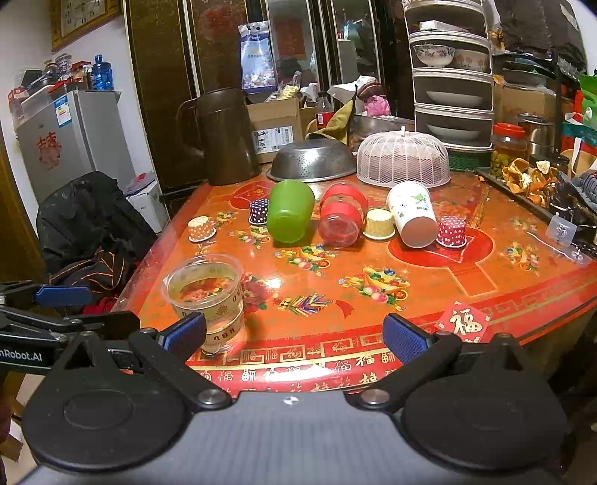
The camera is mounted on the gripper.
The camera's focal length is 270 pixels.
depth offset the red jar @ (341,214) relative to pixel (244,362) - 10.6cm
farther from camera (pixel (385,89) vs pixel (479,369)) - pixel (385,89)
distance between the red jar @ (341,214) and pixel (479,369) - 29.4cm
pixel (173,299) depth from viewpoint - 22.0cm
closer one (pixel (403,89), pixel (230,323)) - pixel (230,323)
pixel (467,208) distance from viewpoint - 43.3cm
